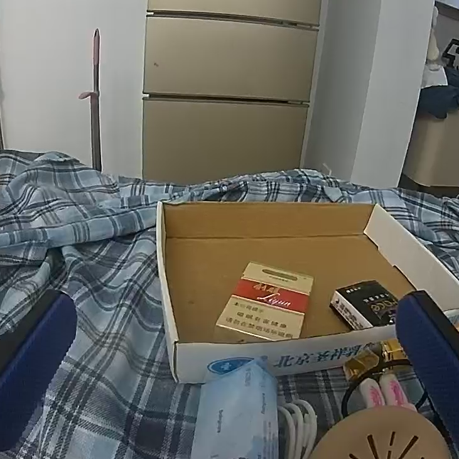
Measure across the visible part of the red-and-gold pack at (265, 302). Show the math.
Physical size ≈ 5.5 cm
Edge pixels: (232, 294), (305, 312)
Size in pixels = √((305 - 232)² + (312 - 294)²) = 75 px
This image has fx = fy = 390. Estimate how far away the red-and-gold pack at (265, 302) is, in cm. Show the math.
Distance from the camera = focal length × physical size / size in pixels = 390 × 5.5 / 75 = 28.6 cm
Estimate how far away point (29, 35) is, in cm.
137.7
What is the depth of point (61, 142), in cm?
159.2
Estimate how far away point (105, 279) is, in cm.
29.8
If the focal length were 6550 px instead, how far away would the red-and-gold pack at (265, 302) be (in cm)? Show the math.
Distance from the camera = focal length × physical size / size in pixels = 6550 × 5.5 / 75 = 480.3 cm
